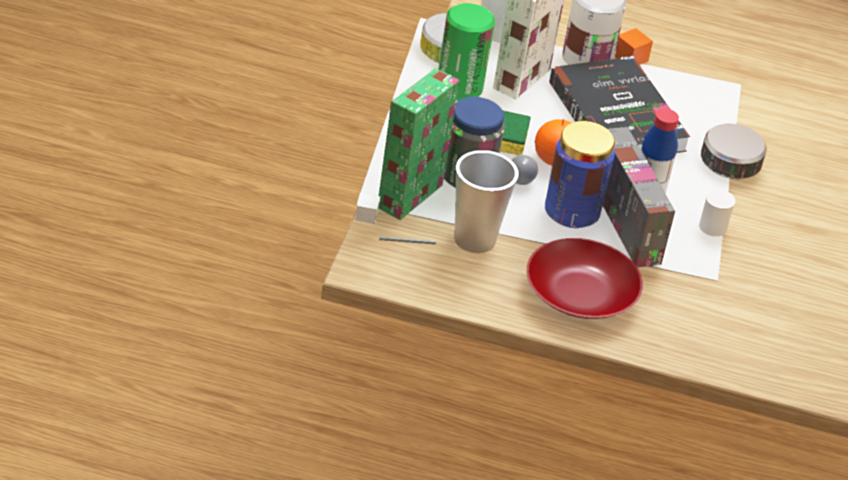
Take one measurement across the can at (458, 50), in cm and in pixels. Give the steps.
Real span ≈ 6.3 cm
Edge pixels: (441, 48), (488, 55)
Span in pixels = √((488 − 441)² + (55 − 48)²) = 48 px
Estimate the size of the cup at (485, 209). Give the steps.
Real span ≈ 12.8 cm
Edge pixels: (484, 252), (487, 151)
Span in pixels = √((487 − 484)² + (252 − 151)²) = 101 px
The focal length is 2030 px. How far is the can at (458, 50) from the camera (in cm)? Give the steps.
Depth = focal length × real span / span in pixels = 2030 × 6.3 / 48 = 266.4 cm
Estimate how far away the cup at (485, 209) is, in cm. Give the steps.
Depth = focal length × real span / span in pixels = 2030 × 12.8 / 101 = 257.3 cm
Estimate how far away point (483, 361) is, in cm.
337.0
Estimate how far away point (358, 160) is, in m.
3.731
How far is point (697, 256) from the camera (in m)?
2.582
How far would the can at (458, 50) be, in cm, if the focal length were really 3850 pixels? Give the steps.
Depth = focal length × real span / span in pixels = 3850 × 6.3 / 48 = 505.3 cm
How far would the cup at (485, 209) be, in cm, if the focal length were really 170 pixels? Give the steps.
Depth = focal length × real span / span in pixels = 170 × 12.8 / 101 = 21.5 cm
